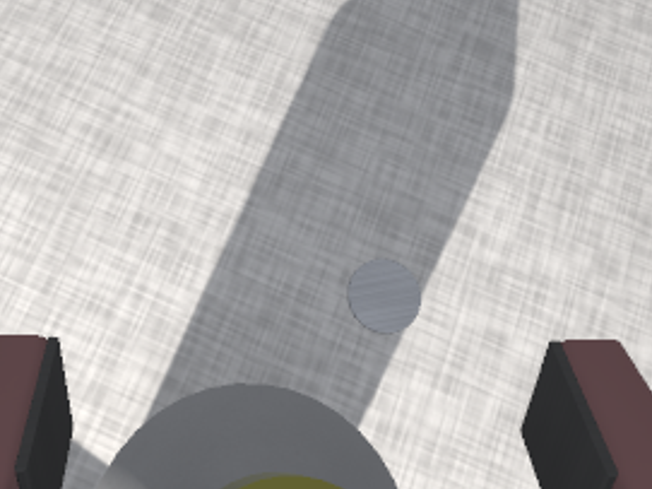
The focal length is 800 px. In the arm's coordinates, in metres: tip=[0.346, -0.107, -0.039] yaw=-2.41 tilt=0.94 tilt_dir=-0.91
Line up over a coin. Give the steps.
Coin: pixel (383, 297)
Where the gripper would land if it went straight down: (272, 395)
Error right in the image ~ 0.052 m
Error up in the image ~ 0.037 m
Image right, in the arm's axes = (cos(yaw), sin(yaw)) = (cos(-2.41), sin(-2.41)) = (-0.744, -0.668)
Image up, in the arm's axes = (-sin(yaw), cos(yaw)) = (0.668, -0.744)
Move = error right * image right + error up * image up = 0.052 * (-0.744, -0.668) + 0.037 * (0.668, -0.744) = (-0.014, -0.062) m
Goal = tip + move = (0.346, -0.107) + (-0.014, -0.062) = (0.332, -0.169) m
Length of the move = sqrt((-0.014)**2 + (-0.062)**2) = 0.064 m
Lined up already (within 0.02 m)? 0.064 >= 0.02, so no
